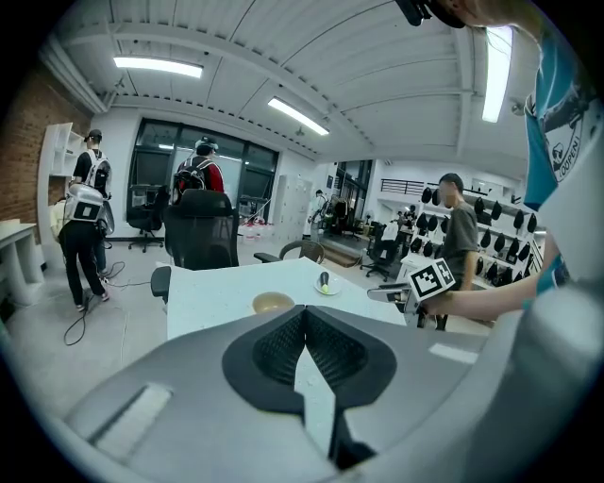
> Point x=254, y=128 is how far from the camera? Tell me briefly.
In camera coordinates, point x=254, y=128 has a depth of 2.75 m.
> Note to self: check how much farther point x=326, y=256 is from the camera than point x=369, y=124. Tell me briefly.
Compared with point x=369, y=124, point x=326, y=256 is farther from the lens by 1.15 m.
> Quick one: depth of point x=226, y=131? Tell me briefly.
From the lens, point x=226, y=131 is about 2.60 m away.
